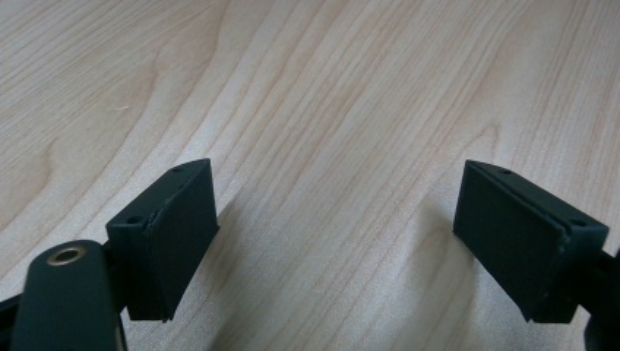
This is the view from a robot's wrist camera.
> distance camera the surface at (584, 277)
(Unit: centimeters)
6.4 cm
> Can you tell if the surface at (62, 44) is closer to the camera than the surface at (494, 145)?
no
> How much distance separates the camera from the surface at (410, 252)? (Unit: centimeters)
9.8 cm
> the depth at the surface at (528, 136)? (Unit: centimeters)
11.7 cm
> depth of the surface at (73, 101)
(Unit: centimeters)
12.4 cm
> Find the distance between the surface at (56, 204) and the camera. (Unit: centimeters)
10.5 cm
> Can you measure the surface at (56, 204) to the surface at (584, 277)? (Unit: centimeters)
14.7 cm
